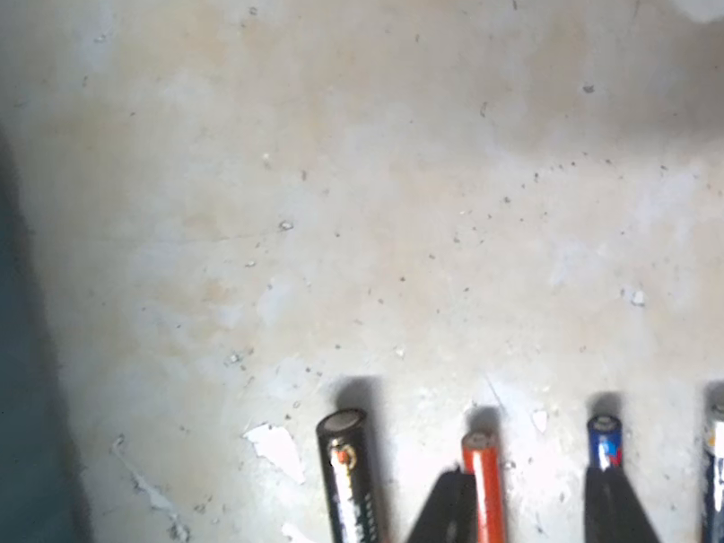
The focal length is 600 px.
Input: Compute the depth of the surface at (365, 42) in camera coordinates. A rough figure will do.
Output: The camera is 16 cm from the surface at (365, 42).
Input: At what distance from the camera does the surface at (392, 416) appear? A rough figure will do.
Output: Its depth is about 19 cm.
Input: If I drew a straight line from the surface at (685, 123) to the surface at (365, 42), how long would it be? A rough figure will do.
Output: Just about 9 cm.
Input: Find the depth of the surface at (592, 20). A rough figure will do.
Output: 14 cm.
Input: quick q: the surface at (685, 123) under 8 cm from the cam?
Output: nope
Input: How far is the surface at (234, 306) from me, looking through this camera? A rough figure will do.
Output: Roughly 19 cm from the viewpoint.
